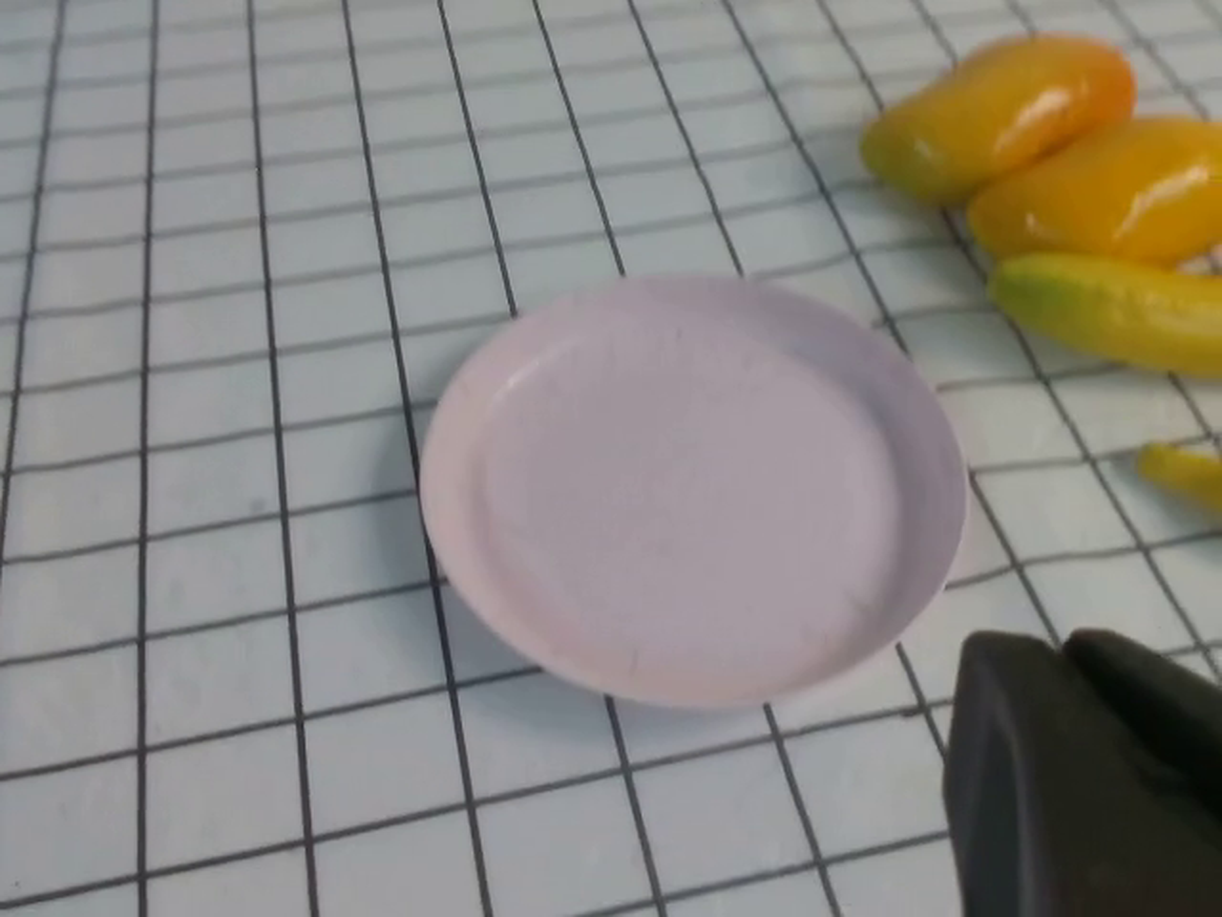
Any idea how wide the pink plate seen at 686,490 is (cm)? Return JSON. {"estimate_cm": 18.3}
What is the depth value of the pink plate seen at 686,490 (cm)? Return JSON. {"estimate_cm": 40.3}
